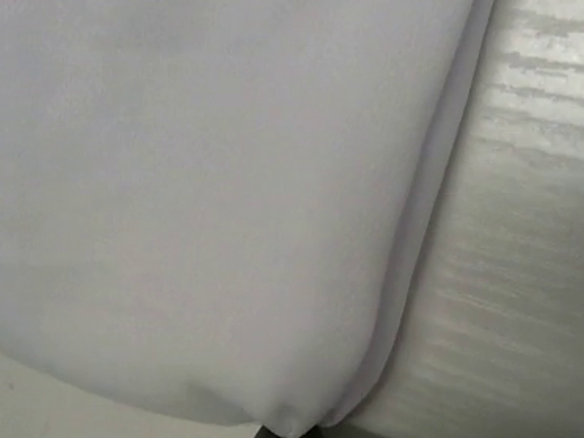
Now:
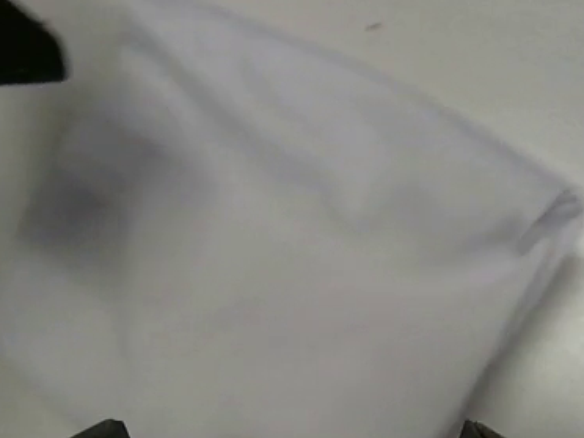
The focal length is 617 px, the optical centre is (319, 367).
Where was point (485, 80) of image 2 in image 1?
out of view
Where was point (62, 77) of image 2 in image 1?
moved
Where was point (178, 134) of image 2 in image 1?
out of view
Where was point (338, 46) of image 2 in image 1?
out of view
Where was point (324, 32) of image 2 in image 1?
out of view
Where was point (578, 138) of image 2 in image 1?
out of view
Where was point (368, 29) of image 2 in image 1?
out of view
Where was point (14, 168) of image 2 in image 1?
out of view
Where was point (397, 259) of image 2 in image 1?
out of view
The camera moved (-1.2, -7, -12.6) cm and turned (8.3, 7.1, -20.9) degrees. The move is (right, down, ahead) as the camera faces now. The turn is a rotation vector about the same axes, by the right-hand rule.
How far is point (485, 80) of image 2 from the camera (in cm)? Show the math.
Match in image 1: out of view, so can't triangulate
Depth by eye: about 24.4 cm
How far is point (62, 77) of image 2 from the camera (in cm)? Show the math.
Match in image 1: it moved, so can't triangulate
Depth by eye: about 18.6 cm
